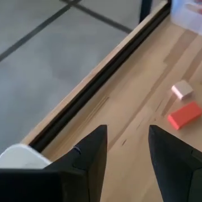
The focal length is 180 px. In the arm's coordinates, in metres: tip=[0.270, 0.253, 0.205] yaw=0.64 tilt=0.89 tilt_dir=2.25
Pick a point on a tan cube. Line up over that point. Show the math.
Tan cube: pixel (182, 90)
Spot straight below the gripper: (127, 183)
Error right in the image ≈ 0.115 m
Error up in the image ≈ 0.169 m
Image right, in the arm's axes = (cos(yaw), sin(yaw)) = (cos(0.64), sin(0.64)) = (0.802, 0.597)
Image up, in the arm's axes = (-sin(yaw), cos(yaw)) = (-0.597, 0.802)
Move = error right × image right + error up × image up = 0.115 × (0.802, 0.597) + 0.169 × (-0.597, 0.802) = (-0.009, 0.204) m
Goal = tip + move = (0.270, 0.253) + (-0.009, 0.204) = (0.261, 0.457) m
Length of the move = √((-0.009)² + 0.204²) = 0.204 m
Already lined up (within 0.02 m)? 0.204 ≥ 0.02, so no
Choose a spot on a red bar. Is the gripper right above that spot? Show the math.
Red bar: pixel (184, 115)
Spot straight below the gripper: (127, 183)
Error right in the image ≈ 0.109 m
Error up in the image ≈ 0.113 m
Image right, in the arm's axes = (cos(yaw), sin(yaw)) = (cos(0.64), sin(0.64)) = (0.802, 0.597)
Image up, in the arm's axes = (-sin(yaw), cos(yaw)) = (-0.597, 0.802)
Move = error right × image right + error up × image up = 0.109 × (0.802, 0.597) + 0.113 × (-0.597, 0.802) = (0.020, 0.156) m
Goal = tip + move = (0.270, 0.253) + (0.020, 0.156) = (0.290, 0.409) m
Length of the move = √(0.020² + 0.156²) = 0.157 m
Lined up (within 0.02 m)? 0.157 ≥ 0.02, so no
